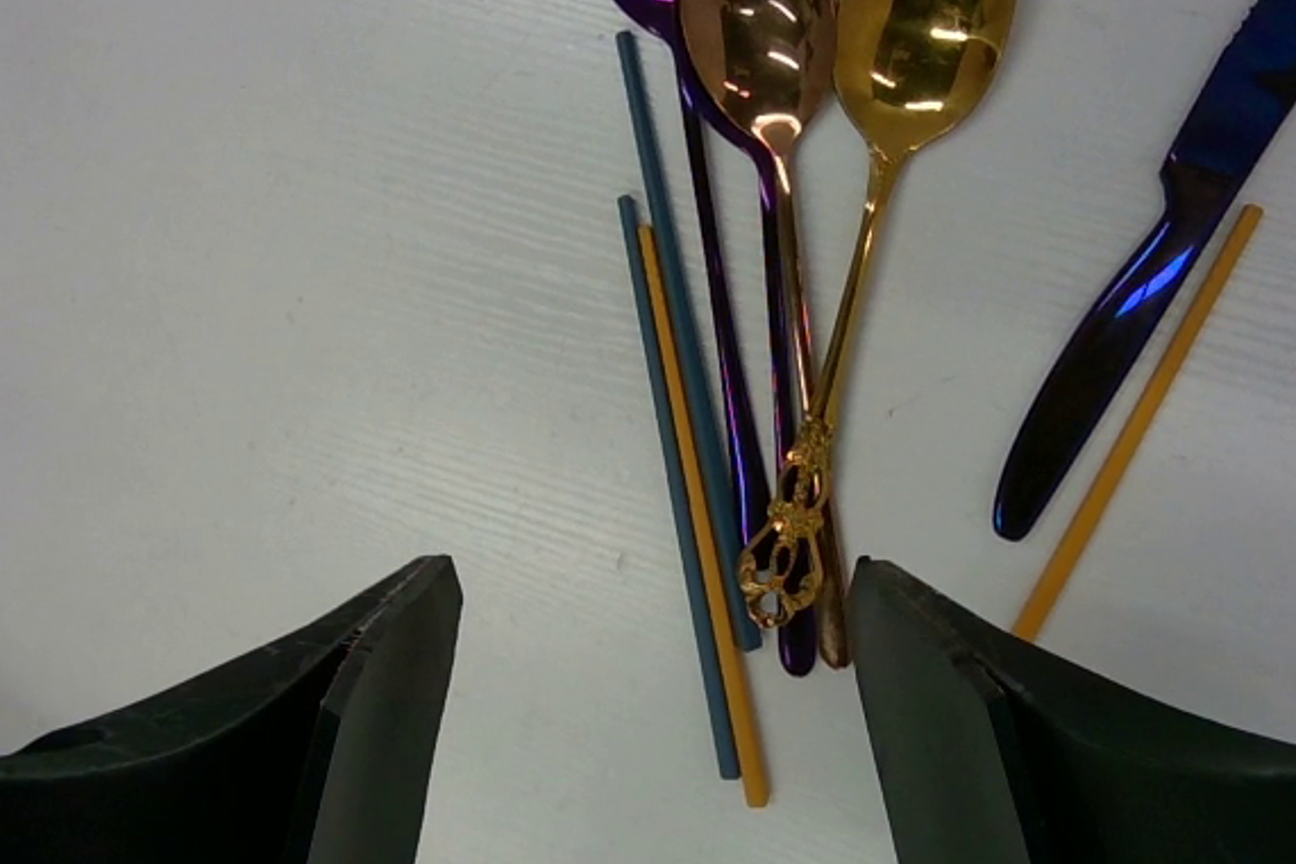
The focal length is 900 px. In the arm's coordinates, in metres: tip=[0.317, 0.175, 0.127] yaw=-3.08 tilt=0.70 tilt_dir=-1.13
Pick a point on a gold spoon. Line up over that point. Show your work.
Gold spoon: at (929, 3)
Spot straight below the gripper: (777, 439)
Offset right in the image ≈ 0.038 m
Offset up in the image ≈ 0.110 m
Image right, in the arm's axes = (cos(yaw), sin(yaw)) = (cos(-3.08), sin(-3.08)) = (-0.998, -0.062)
Image up, in the arm's axes = (-sin(yaw), cos(yaw)) = (0.062, -0.998)
Move = offset right * image right + offset up * image up = 0.038 * (-0.998, -0.062) + 0.110 * (0.062, -0.998) = (-0.031, -0.112) m
New position = tip + move = (0.317, 0.175) + (-0.031, -0.112) = (0.286, 0.063) m
Distance to move = sqrt((-0.031)^2 + (-0.112)^2) = 0.116 m
Already lined up (within 0.02 m)? 0.116 >= 0.02, so no
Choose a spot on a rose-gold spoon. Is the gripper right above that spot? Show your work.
Rose-gold spoon: at (759, 26)
Spot straight below the gripper: (777, 439)
Offset right in the image ≈ -0.002 m
Offset up in the image ≈ 0.107 m
Image right, in the arm's axes = (cos(yaw), sin(yaw)) = (cos(-3.08), sin(-3.08)) = (-0.998, -0.062)
Image up, in the arm's axes = (-sin(yaw), cos(yaw)) = (0.062, -0.998)
Move = offset right * image right + offset up * image up = -0.002 * (-0.998, -0.062) + 0.107 * (0.062, -0.998) = (0.009, -0.107) m
New position = tip + move = (0.317, 0.175) + (0.009, -0.107) = (0.326, 0.068) m
Distance to move = sqrt(0.009^2 + (-0.107)^2) = 0.107 m
Lined up (within 0.02 m)? 0.107 >= 0.02, so no
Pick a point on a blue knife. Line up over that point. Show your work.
Blue knife: at (1192, 196)
Spot straight below the gripper: (777, 439)
Offset right in the image ≈ 0.101 m
Offset up in the image ≈ 0.066 m
Image right, in the arm's axes = (cos(yaw), sin(yaw)) = (cos(-3.08), sin(-3.08)) = (-0.998, -0.062)
Image up, in the arm's axes = (-sin(yaw), cos(yaw)) = (0.062, -0.998)
Move = offset right * image right + offset up * image up = 0.101 * (-0.998, -0.062) + 0.066 * (0.062, -0.998) = (-0.097, -0.072) m
New position = tip + move = (0.317, 0.175) + (-0.097, -0.072) = (0.220, 0.103) m
Distance to move = sqrt((-0.097)^2 + (-0.072)^2) = 0.121 m
Already lined up (within 0.02 m)? 0.121 >= 0.02, so no
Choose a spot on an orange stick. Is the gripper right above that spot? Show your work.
Orange stick: at (747, 751)
Spot straight below the gripper: (777, 439)
Offset right in the image ≈ -0.006 m
Offset up in the image ≈ -0.102 m
Image right, in the arm's axes = (cos(yaw), sin(yaw)) = (cos(-3.08), sin(-3.08)) = (-0.998, -0.062)
Image up, in the arm's axes = (-sin(yaw), cos(yaw)) = (0.062, -0.998)
Move = offset right * image right + offset up * image up = -0.006 * (-0.998, -0.062) + (-0.102) * (0.062, -0.998) = (0.000, 0.102) m
New position = tip + move = (0.317, 0.175) + (0.000, 0.102) = (0.317, 0.277) m
Distance to move = sqrt(0.000^2 + 0.102^2) = 0.102 m
Lined up (within 0.02 m)? 0.102 >= 0.02, so no
